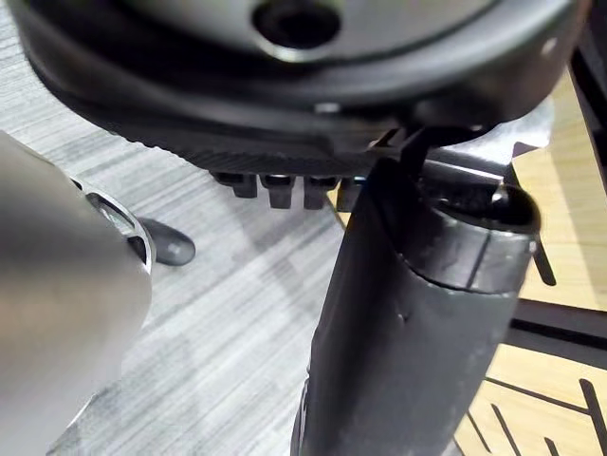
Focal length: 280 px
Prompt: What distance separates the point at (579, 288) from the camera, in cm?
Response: I'd say 33.6 cm.

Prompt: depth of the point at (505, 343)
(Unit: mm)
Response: 489 mm, roughly.

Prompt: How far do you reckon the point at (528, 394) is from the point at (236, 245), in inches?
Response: Best guess: 25.1 in.

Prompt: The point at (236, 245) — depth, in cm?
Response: The point at (236, 245) sits about 62.6 cm away.

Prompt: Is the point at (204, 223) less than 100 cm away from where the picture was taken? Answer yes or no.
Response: Yes

